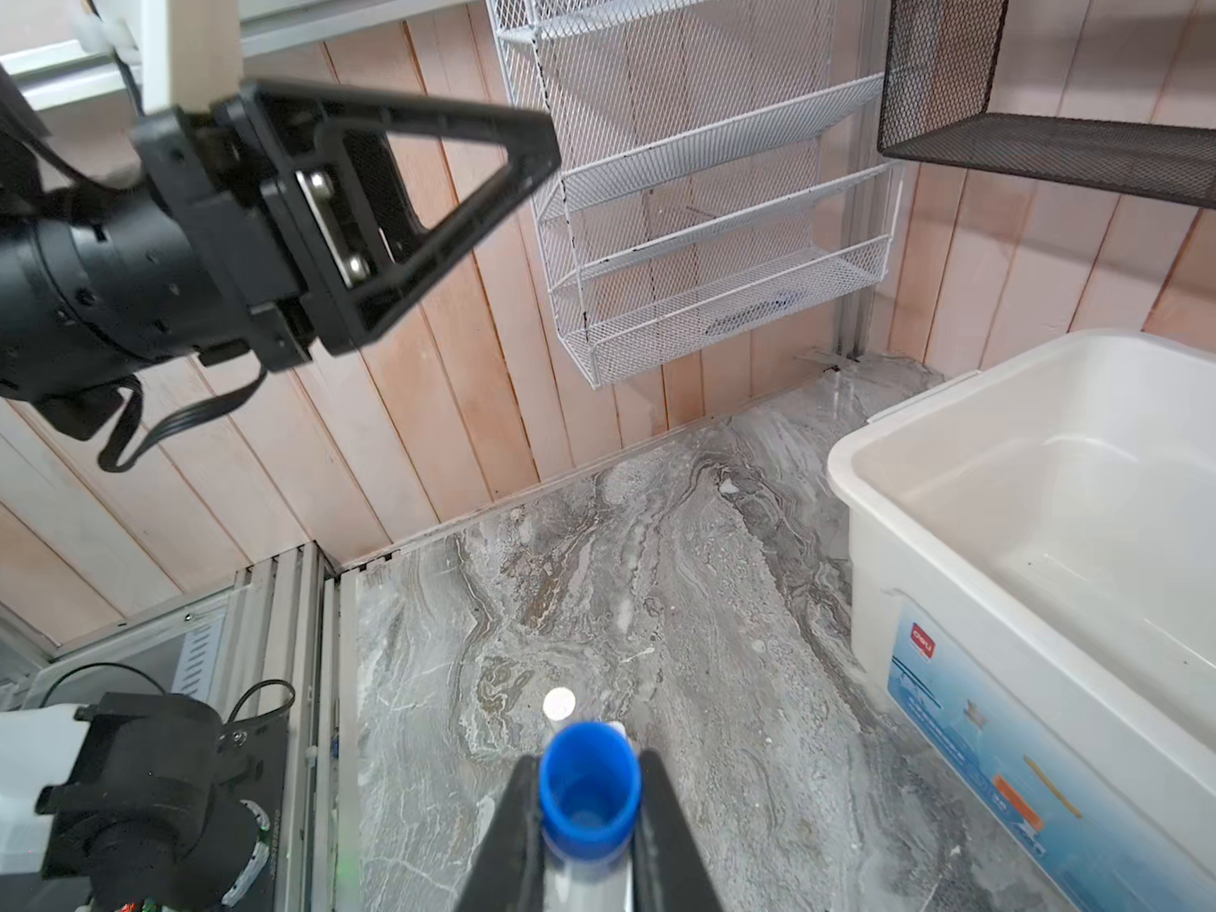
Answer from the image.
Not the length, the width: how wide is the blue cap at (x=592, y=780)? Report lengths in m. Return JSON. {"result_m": 0.015}
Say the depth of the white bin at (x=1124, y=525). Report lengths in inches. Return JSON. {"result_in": 14.7}
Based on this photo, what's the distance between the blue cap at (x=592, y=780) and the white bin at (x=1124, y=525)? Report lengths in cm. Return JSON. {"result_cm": 47.3}
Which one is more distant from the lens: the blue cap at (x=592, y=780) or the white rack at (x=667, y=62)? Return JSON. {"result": "white rack"}
